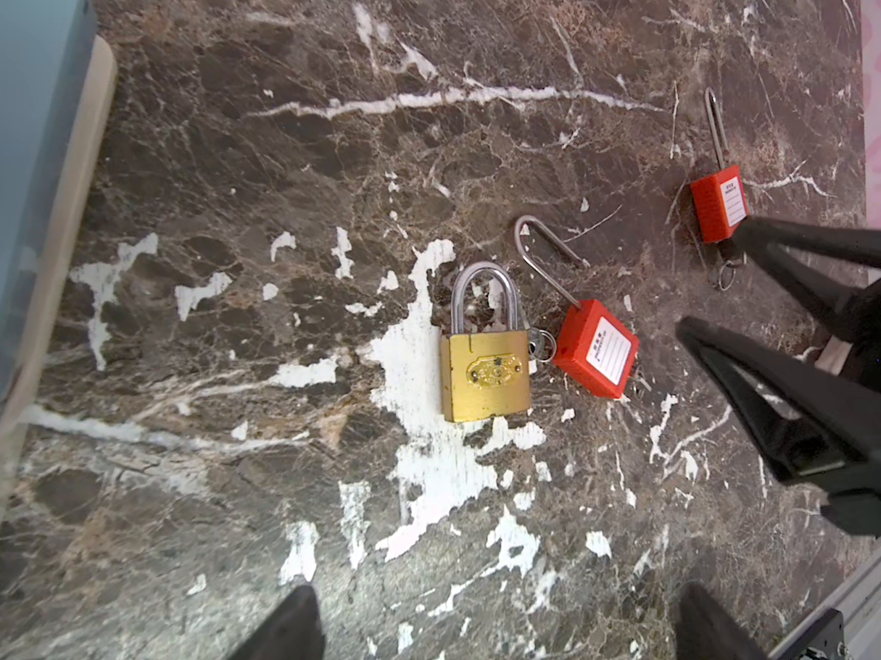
### If the gripper slid straight sideways into the red padlock at (597, 349), which side of the red padlock at (597, 349), as the camera sees it, would not take the hit, left or right?
A) left
B) right
B

### If someone blew on the red padlock at (597, 349) from the side facing away from the middle of the photo, which way would it drift in the image, right or left?
A) right
B) left
B

